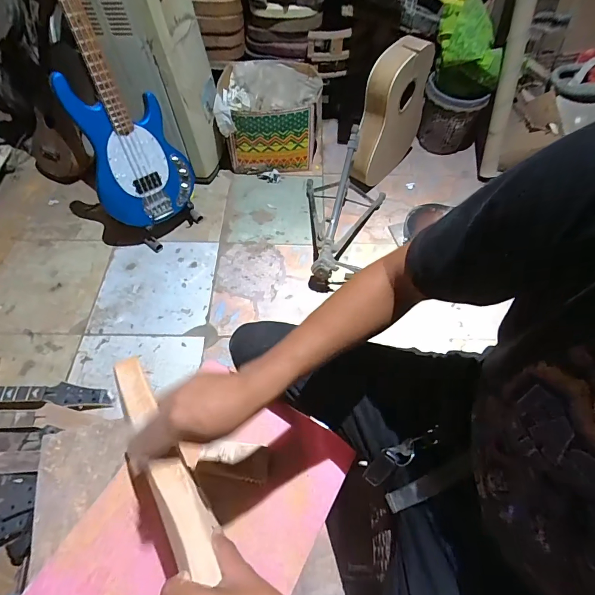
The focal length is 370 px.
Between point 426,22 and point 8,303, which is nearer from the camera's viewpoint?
point 8,303

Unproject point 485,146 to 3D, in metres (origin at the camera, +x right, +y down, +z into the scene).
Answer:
(0.768, -0.619, 1.529)

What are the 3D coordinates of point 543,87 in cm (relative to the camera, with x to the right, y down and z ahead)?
(97.7, -83.2, 148.2)

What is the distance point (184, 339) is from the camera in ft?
4.00

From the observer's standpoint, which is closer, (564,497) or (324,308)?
(564,497)

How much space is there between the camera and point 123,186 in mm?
1228

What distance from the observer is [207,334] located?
1236 millimetres

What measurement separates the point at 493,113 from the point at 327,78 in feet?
2.25

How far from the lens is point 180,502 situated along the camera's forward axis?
0.40 metres

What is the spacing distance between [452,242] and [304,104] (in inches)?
50.34

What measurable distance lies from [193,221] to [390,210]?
79.0cm

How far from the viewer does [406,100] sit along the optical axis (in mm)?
1349

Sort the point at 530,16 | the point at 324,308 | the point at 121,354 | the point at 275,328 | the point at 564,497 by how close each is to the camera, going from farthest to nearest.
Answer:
the point at 530,16 → the point at 121,354 → the point at 275,328 → the point at 324,308 → the point at 564,497

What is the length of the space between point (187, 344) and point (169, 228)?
485mm

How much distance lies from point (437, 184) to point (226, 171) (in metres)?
0.92

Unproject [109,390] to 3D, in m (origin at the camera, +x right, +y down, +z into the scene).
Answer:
(-0.543, 0.270, 1.080)

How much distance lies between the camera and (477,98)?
4.773 feet

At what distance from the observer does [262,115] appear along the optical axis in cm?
138.9

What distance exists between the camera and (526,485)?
13.73 inches

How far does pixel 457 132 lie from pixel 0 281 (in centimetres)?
186.8

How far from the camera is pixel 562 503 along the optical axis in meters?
0.31

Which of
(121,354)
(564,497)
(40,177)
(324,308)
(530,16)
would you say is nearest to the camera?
(564,497)

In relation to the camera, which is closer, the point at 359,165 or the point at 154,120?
the point at 154,120
